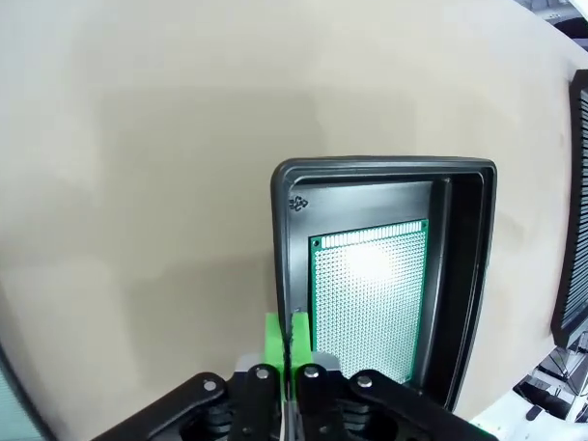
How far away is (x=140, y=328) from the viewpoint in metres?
0.21

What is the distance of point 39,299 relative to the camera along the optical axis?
0.572ft

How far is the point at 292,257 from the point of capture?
0.15 m

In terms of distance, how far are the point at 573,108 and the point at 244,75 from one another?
1.728 ft

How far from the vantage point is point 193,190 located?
209mm

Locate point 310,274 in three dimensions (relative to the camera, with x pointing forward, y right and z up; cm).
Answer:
(15.9, 0.8, -2.5)

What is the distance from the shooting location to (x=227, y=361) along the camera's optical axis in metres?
0.24

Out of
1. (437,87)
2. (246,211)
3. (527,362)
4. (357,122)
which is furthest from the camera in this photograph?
(527,362)

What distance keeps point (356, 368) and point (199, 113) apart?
0.18 metres

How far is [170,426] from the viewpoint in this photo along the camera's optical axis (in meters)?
0.08

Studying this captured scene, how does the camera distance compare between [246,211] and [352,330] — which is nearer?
[352,330]

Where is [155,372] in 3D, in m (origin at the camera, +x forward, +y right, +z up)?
(0.214, -0.096, -0.105)

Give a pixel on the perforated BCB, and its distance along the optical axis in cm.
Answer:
[370, 299], 17.7 cm

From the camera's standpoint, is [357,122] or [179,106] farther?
[357,122]

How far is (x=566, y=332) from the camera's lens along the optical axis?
46.4cm

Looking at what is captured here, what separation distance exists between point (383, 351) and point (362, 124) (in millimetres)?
162

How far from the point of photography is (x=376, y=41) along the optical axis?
0.25 meters

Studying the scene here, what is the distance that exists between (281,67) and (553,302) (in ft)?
1.91
